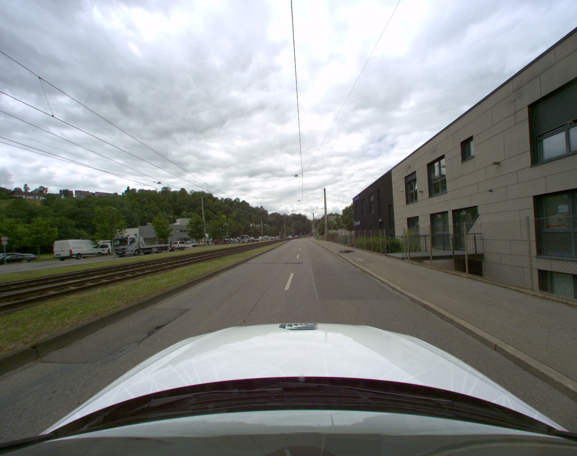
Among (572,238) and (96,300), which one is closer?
(96,300)

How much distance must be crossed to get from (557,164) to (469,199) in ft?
14.2

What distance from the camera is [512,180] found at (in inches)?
374

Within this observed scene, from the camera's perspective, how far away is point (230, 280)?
326 inches

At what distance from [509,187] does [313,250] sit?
16107mm

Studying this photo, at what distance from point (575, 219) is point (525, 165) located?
2584mm

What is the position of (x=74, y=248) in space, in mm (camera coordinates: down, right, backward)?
(2569, -26942, -30348)

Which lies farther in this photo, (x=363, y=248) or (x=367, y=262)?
(x=363, y=248)

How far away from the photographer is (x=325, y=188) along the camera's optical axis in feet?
185

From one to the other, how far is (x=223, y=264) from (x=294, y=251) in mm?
10723

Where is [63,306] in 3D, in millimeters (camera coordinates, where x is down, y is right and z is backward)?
(1757, -5055, -5394)

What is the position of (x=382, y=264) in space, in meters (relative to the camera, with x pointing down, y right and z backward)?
(1.67, 4.35, -10.66)

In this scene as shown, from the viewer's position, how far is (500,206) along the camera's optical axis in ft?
33.2

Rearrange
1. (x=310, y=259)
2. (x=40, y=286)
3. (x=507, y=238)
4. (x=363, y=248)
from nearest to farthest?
(x=40, y=286), (x=507, y=238), (x=310, y=259), (x=363, y=248)

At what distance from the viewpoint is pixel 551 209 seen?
27.4 feet

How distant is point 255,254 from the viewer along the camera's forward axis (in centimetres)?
1833

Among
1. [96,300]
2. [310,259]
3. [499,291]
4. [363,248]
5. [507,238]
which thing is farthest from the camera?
[363,248]

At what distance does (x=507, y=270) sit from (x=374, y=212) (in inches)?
743

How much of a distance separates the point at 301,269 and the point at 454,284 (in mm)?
5872

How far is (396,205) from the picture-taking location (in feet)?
70.6

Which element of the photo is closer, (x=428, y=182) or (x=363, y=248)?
(x=428, y=182)

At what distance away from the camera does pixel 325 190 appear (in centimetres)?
5635

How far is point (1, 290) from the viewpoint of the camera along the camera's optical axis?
8073 millimetres
